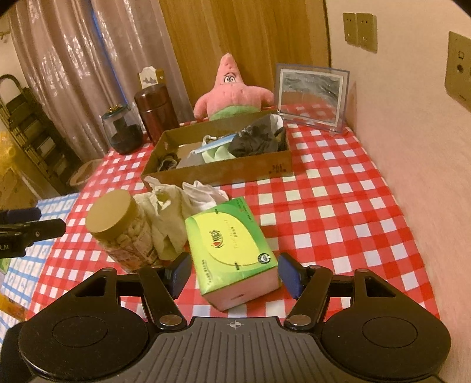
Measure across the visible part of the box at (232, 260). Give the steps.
Real size: about 14.2 cm
Edge pixels: (211, 208), (248, 300)
Size in pixels = sqrt((248 - 211)^2 + (300 - 208)^2) = 99 px
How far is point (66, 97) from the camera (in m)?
1.384
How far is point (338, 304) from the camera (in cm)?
26.2
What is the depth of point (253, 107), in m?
0.584
